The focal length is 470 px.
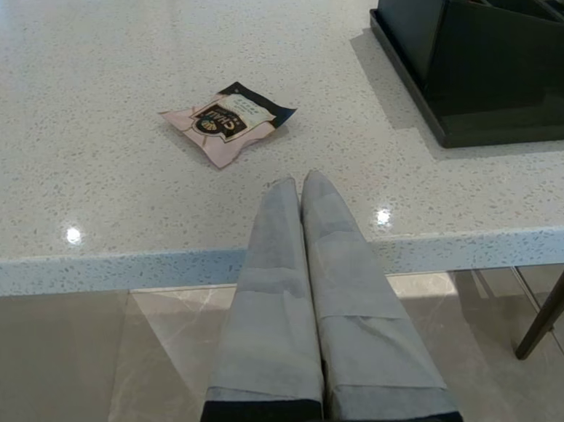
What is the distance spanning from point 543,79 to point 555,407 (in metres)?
1.00

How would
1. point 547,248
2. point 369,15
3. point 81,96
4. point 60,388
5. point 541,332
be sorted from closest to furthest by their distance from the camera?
point 547,248 < point 81,96 < point 369,15 < point 60,388 < point 541,332

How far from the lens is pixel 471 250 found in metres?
0.33

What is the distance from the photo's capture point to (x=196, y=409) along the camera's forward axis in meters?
1.10

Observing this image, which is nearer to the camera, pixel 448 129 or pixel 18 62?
pixel 448 129

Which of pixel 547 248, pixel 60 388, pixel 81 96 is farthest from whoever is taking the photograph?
pixel 60 388

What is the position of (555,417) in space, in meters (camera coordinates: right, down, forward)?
(0.632, 0.478, 1.108)

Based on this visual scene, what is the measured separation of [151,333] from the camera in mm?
1241

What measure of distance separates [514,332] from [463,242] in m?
1.10

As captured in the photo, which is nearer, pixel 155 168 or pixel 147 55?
pixel 155 168

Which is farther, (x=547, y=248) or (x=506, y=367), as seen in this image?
(x=506, y=367)

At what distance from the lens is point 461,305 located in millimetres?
1317

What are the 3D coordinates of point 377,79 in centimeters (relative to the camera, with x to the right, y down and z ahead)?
(9.2, -12.8, 46.6)

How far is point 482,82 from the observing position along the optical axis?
1.380 feet

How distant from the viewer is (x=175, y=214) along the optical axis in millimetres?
322

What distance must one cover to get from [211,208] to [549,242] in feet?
0.76

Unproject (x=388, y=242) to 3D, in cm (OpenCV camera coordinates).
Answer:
(6.9, 2.1, 31.1)

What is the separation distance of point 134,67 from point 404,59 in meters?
0.27

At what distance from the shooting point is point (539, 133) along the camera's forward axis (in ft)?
1.27

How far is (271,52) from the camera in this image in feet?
1.65

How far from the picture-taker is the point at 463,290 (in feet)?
4.44

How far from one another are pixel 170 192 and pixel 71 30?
325 mm

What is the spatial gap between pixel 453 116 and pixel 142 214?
0.901 ft
